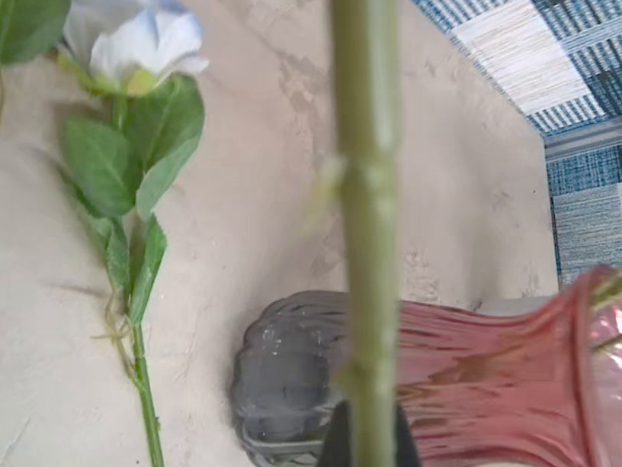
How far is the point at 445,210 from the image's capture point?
1.837ft

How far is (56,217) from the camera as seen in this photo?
0.904ft

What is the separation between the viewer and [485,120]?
2.223ft

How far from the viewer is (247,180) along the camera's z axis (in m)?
0.365

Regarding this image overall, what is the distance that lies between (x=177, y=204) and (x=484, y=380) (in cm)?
19.9

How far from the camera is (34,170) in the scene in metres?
0.270

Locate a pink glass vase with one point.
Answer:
(504, 397)

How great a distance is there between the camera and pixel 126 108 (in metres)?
0.286

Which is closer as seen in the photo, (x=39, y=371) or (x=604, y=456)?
(x=604, y=456)

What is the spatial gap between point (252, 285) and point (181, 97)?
0.126 m

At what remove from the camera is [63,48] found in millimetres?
268

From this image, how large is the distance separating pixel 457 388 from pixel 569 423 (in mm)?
59

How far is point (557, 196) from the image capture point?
882mm

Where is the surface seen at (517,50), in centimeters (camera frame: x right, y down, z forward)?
(29.7, -24.7, 68.1)

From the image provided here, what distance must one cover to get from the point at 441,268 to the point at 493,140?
0.251 meters

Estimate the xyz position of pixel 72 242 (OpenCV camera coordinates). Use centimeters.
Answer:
(-11.8, 0.1, 28.0)

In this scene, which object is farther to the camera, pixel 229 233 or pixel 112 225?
pixel 229 233

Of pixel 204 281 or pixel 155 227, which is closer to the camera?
pixel 155 227
